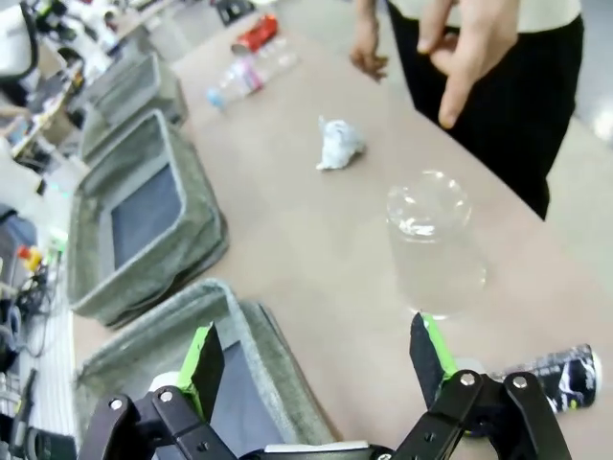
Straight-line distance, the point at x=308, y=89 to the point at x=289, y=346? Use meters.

0.391 m

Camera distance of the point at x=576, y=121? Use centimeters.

116.7 cm

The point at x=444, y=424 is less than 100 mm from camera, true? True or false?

true

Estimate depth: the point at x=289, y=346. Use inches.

12.6 in

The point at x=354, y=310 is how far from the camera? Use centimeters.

31.3 cm

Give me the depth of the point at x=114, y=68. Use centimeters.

177.1 cm

